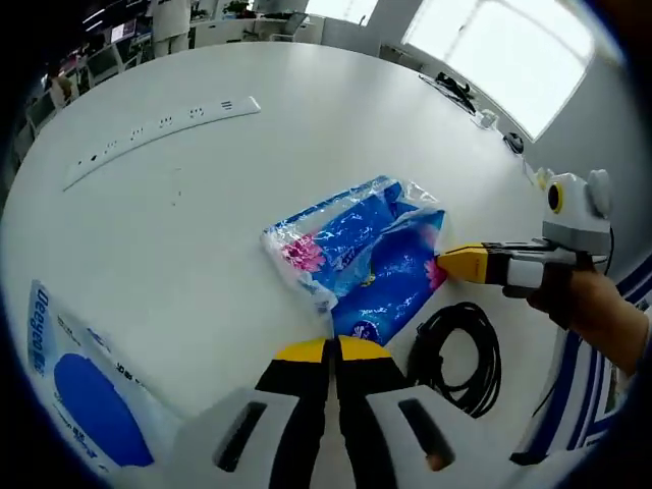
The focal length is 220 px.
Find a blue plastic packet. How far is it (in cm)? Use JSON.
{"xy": [357, 254], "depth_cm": 14.2}
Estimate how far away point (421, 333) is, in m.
0.138
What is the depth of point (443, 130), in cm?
39.6
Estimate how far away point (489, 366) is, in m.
0.133
